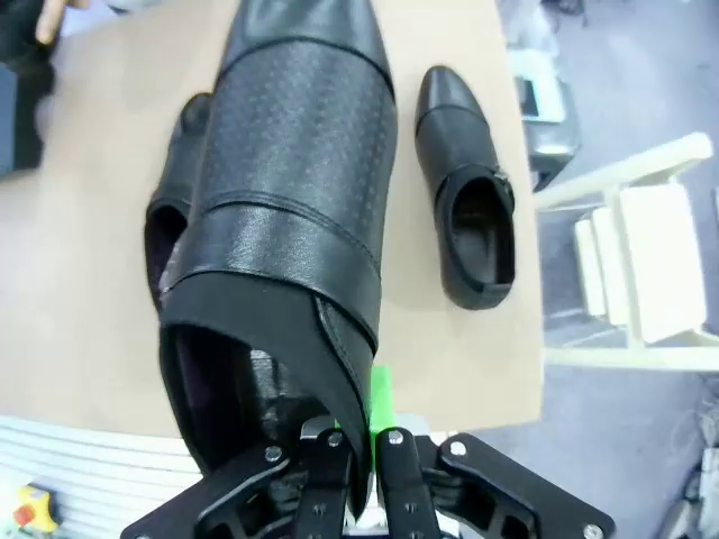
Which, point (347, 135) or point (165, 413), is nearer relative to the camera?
point (347, 135)

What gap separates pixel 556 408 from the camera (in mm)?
1324

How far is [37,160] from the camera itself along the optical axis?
43.5cm

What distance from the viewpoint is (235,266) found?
95mm

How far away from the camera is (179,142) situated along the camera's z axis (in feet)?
1.320

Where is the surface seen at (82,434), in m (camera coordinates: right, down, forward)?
(-0.485, 0.272, 0.565)

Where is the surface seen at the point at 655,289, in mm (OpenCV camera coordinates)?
(587, 20, 660)

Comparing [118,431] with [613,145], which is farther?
[613,145]

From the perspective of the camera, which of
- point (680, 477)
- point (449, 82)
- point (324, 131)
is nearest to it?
point (324, 131)

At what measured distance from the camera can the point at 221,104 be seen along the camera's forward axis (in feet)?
0.419

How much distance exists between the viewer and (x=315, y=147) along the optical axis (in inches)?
4.45

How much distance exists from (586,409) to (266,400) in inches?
60.91

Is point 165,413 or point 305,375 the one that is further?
point 165,413

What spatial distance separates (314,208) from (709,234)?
199.7cm

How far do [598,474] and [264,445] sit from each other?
172.8 cm

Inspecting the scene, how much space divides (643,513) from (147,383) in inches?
78.94

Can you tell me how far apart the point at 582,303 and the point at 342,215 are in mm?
1473

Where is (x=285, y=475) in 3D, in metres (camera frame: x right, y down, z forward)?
(-0.018, 0.049, 0.094)

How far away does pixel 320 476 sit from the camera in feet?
0.298

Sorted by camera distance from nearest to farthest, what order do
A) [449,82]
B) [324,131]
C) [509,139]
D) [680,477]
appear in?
[324,131]
[449,82]
[509,139]
[680,477]

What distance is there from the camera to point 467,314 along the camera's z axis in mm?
437

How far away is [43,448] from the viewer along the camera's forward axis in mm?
563
